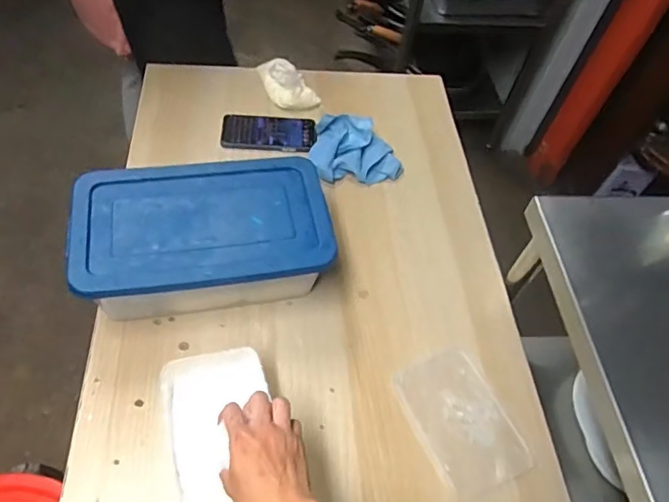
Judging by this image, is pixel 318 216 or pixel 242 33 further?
pixel 242 33

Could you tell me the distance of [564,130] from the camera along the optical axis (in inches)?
74.65

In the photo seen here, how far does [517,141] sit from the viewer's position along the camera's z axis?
204.0 cm

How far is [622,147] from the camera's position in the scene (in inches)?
69.16

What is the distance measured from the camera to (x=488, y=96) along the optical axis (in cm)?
198.9

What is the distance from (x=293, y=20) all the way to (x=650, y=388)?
2.060m

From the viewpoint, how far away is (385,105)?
3.387 ft

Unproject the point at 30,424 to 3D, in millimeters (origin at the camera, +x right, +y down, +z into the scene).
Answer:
(-782, 447, 1306)

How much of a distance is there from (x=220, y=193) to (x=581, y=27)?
4.779 ft

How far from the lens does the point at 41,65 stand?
2106 mm

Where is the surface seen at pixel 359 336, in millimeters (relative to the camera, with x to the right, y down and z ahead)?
(35, 121, 745)

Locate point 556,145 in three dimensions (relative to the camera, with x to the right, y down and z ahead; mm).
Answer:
(792, -377, 1936)

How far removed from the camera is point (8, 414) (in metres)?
1.309

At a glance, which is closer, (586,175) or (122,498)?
(122,498)

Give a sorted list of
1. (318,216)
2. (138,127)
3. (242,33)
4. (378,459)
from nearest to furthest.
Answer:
(378,459), (318,216), (138,127), (242,33)

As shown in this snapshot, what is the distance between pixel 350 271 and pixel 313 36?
1.632 meters

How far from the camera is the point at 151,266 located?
0.631m

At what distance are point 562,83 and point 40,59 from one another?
6.651 ft

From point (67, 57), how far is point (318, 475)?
2179 mm

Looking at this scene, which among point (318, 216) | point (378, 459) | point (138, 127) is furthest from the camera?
point (138, 127)

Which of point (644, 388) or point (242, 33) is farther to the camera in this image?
point (242, 33)

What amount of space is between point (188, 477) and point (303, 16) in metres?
2.133

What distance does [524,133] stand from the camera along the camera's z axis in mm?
2014
